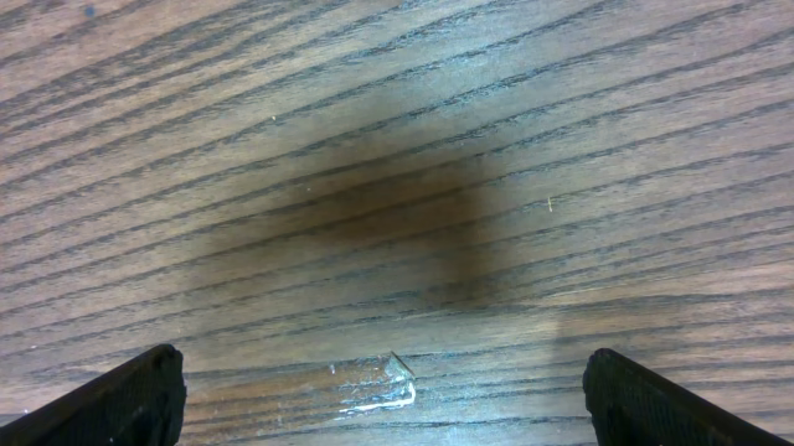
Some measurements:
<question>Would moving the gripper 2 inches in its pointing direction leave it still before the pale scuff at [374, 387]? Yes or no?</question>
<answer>No</answer>
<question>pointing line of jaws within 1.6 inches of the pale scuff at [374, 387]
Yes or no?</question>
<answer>Yes</answer>
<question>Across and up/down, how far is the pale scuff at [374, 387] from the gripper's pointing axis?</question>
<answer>0.2 inches left, 1.0 inches down</answer>
